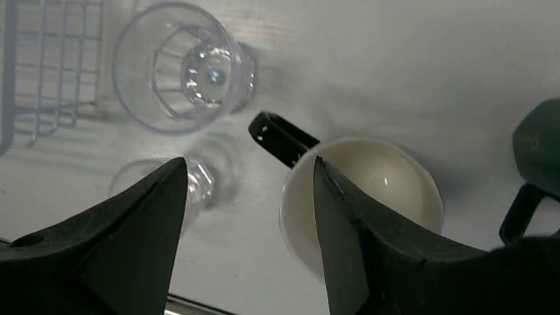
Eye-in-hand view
[INFO] gripper tip distance to the black handled mug at pixel (547, 138): 180 mm
